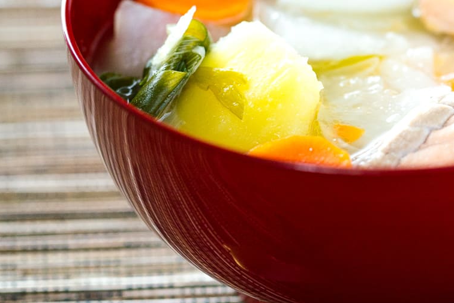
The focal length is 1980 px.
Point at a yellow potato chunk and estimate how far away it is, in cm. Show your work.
Location: (249, 91)
Edge pixels: (174, 115), (314, 72)
Size in the image = √((314 - 174)² + (115 - 72)²) = 146 px
Actual size ≈ 2.7 cm
Distance from the camera = focal length · actual size / size in the image = 1980 · 2.7 / 146 = 36.6 cm
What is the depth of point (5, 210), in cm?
42.0
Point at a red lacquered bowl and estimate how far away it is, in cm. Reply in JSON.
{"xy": [383, 215], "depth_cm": 33.3}
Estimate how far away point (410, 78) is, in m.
0.39
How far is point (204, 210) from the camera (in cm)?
34.3
